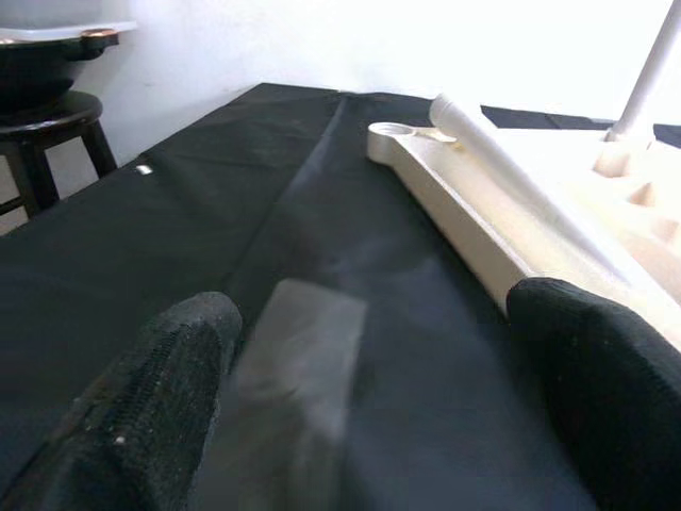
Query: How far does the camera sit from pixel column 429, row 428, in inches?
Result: 7.5 inches
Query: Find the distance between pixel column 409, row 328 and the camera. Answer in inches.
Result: 9.6 inches
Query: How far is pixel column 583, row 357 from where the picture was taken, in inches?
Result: 3.0 inches
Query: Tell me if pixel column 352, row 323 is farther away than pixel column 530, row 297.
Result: Yes
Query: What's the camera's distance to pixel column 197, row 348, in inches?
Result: 3.0 inches
